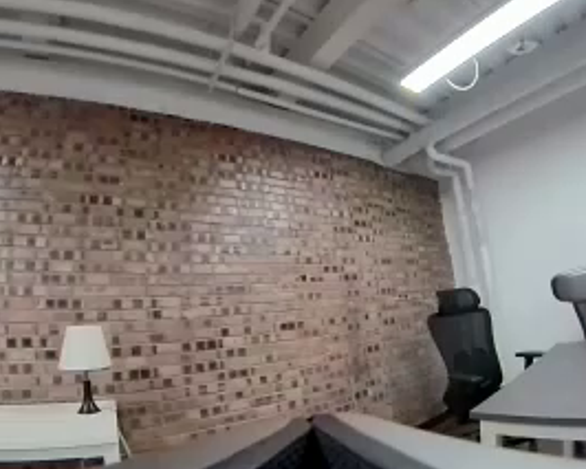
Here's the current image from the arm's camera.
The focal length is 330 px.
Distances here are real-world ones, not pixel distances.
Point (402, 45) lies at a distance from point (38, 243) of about 8 ft.
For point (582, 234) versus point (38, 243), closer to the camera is point (38, 243).
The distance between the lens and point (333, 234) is 8 ft.
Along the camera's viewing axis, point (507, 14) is 4 ft out.
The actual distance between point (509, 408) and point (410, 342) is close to 6 ft.
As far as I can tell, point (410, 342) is 8 ft from the camera.
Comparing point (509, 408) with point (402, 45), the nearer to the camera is point (509, 408).
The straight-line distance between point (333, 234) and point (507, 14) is 5 ft.
